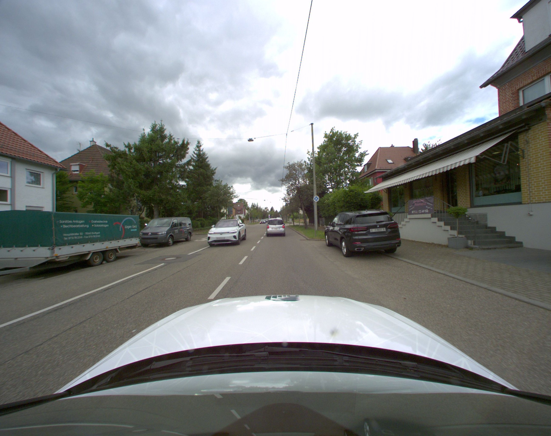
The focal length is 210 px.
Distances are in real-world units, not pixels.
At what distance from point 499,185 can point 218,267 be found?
1195 cm

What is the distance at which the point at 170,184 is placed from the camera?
2298 centimetres

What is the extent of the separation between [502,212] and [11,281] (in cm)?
1709

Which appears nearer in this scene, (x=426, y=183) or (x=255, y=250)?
(x=255, y=250)

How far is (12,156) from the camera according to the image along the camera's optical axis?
47.6 ft

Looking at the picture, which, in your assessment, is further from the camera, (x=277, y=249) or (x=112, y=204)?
(x=112, y=204)

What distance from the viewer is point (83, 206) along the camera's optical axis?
22.5 meters

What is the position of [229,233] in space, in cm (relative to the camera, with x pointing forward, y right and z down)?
(1233, -295, 98)

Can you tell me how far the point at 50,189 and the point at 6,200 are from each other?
9.27 feet

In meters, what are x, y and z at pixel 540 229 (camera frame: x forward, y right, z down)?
(6.78, 8.57, 0.40)

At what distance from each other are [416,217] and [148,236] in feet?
51.1

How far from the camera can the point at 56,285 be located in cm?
569

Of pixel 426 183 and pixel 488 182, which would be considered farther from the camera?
pixel 426 183

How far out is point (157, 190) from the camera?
21.6 meters

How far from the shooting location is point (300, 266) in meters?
6.71

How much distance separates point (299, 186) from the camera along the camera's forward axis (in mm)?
22324

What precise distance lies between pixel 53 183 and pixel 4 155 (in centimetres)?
369

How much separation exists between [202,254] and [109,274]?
3.65 m

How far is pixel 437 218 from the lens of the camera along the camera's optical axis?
9.15 m

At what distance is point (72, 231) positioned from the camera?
7122mm

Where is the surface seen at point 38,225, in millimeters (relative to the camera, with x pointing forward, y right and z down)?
(6482, -7581, 277)

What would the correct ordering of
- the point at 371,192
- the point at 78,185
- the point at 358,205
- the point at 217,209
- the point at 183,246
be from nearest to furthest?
the point at 183,246
the point at 371,192
the point at 358,205
the point at 78,185
the point at 217,209

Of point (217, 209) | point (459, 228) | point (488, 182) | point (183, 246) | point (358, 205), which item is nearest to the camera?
point (459, 228)
